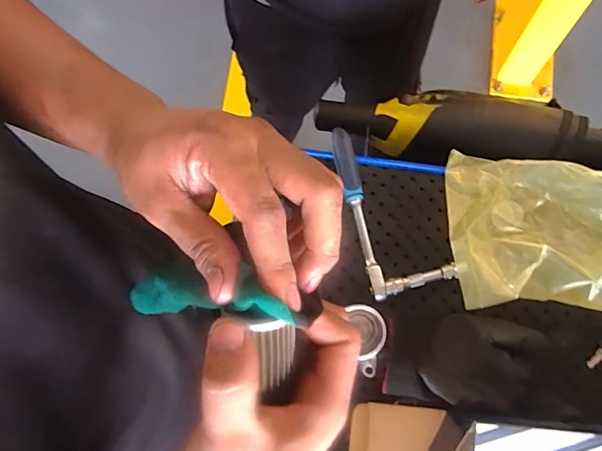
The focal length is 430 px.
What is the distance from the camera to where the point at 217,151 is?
0.20 meters

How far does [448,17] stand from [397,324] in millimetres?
1652

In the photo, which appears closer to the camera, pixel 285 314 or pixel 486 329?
pixel 285 314

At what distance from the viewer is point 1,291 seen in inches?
8.88

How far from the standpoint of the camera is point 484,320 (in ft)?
1.36

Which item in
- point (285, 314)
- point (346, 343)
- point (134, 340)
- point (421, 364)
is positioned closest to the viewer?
point (285, 314)

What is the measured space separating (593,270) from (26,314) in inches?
17.95

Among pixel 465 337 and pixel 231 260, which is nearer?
pixel 231 260

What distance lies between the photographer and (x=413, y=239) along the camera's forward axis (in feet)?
1.51

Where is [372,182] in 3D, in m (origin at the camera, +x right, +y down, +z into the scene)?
(0.081, -0.046, 0.486)

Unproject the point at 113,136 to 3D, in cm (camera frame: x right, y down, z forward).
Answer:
(-10.2, -4.7, 25.7)

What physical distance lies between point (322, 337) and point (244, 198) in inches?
3.30

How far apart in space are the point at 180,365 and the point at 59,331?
12.2 centimetres

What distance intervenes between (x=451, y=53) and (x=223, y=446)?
75.13 inches

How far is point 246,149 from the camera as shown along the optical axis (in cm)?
20.6

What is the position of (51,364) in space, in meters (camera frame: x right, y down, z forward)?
(-0.142, 0.082, 0.256)

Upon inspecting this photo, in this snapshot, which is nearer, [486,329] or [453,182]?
[486,329]

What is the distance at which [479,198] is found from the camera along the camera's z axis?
0.44 m

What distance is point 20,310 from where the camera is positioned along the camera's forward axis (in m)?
0.24

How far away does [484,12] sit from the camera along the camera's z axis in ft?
5.40

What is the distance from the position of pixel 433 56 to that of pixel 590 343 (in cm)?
166.3

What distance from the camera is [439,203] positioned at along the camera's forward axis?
0.47 metres

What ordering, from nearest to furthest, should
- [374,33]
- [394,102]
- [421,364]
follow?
1. [421,364]
2. [394,102]
3. [374,33]
